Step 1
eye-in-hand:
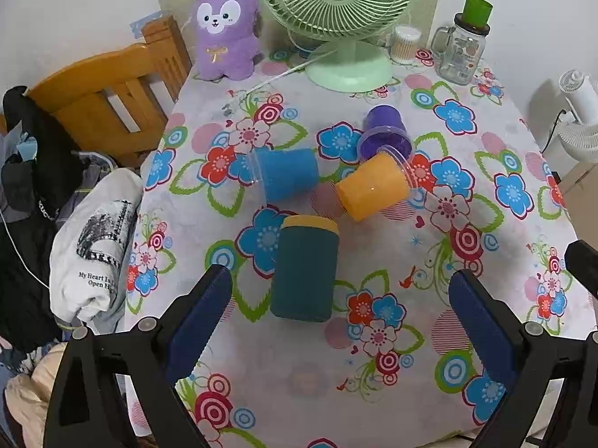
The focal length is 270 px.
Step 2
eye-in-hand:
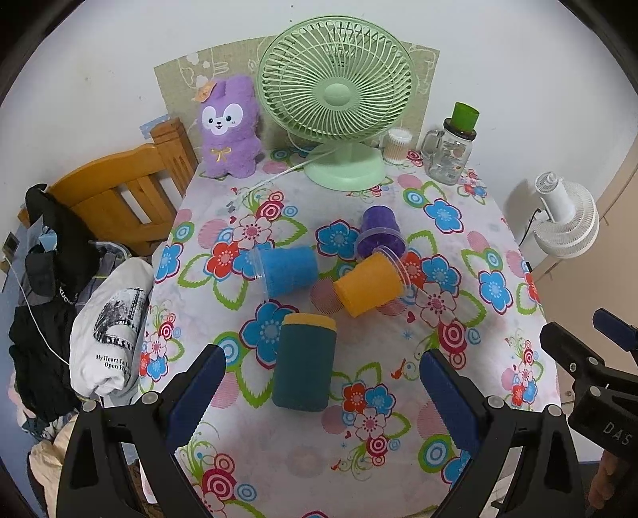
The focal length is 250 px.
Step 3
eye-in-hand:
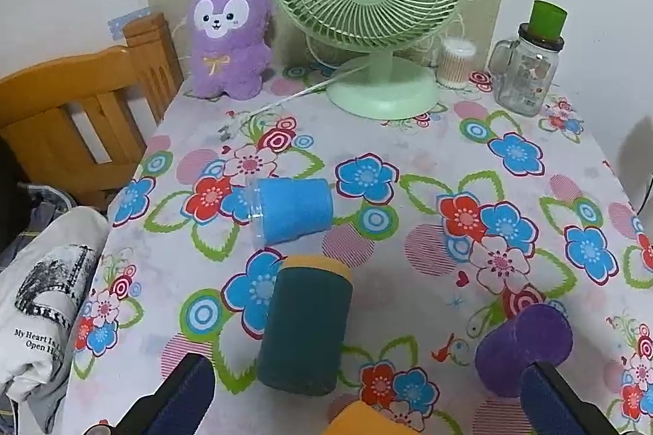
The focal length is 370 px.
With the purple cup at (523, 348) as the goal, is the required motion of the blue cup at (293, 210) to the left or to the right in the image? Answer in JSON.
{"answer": "right"}
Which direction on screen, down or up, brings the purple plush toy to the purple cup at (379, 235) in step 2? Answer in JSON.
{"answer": "down"}
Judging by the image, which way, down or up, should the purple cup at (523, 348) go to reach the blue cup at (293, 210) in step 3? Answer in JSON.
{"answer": "up"}
